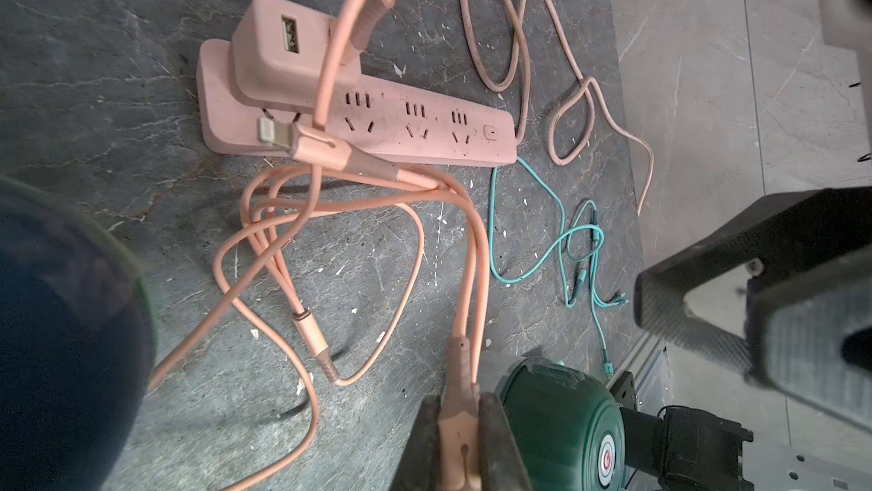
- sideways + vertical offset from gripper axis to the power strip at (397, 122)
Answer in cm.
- Left by 3.9 centimeters, up by 5.1 centimeters
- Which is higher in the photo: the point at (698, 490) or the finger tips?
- The finger tips
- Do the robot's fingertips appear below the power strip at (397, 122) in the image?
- Yes
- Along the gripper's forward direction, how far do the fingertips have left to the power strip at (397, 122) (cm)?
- 15.4 centimeters
